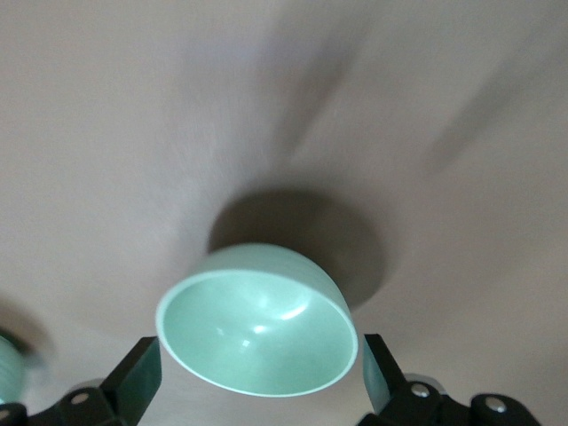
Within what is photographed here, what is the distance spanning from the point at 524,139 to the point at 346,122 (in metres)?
0.100

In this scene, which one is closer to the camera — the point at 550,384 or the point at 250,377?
the point at 250,377

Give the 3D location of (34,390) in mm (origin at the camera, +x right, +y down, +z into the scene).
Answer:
(-312, 217, 421)

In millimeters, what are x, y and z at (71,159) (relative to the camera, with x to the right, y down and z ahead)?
(-146, -37, 231)

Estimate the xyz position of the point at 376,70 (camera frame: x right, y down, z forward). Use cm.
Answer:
(4.8, -7.6, 18.0)

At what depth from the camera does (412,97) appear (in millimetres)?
186

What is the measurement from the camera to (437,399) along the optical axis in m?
0.100

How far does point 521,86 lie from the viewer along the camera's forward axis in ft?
0.580

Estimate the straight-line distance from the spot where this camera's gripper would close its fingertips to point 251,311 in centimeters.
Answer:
10.2

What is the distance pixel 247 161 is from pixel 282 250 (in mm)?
61

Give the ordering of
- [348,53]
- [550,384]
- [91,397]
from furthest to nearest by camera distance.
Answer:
[550,384] > [348,53] > [91,397]

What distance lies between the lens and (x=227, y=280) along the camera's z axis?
252 millimetres

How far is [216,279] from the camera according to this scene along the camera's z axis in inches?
9.77

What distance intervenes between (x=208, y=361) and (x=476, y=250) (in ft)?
0.669

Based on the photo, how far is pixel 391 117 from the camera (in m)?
0.193

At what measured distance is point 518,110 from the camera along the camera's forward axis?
7.23 inches

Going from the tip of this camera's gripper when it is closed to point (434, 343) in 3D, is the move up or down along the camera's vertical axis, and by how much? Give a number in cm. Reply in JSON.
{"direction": "down", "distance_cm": 5.3}

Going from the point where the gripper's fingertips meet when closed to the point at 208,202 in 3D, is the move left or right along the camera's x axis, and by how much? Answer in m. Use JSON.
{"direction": "left", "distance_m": 0.044}

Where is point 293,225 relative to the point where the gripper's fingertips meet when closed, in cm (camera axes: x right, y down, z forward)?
(1.6, -5.2, 8.0)

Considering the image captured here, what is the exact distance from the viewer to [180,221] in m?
0.251

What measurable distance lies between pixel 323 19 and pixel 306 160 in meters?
0.078

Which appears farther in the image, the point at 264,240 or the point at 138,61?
the point at 264,240

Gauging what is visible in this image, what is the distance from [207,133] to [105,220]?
0.115 meters

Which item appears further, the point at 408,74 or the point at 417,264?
the point at 417,264

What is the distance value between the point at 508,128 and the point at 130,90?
217 mm

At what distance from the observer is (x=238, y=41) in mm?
179

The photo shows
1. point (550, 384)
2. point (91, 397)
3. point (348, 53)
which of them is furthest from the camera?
point (550, 384)
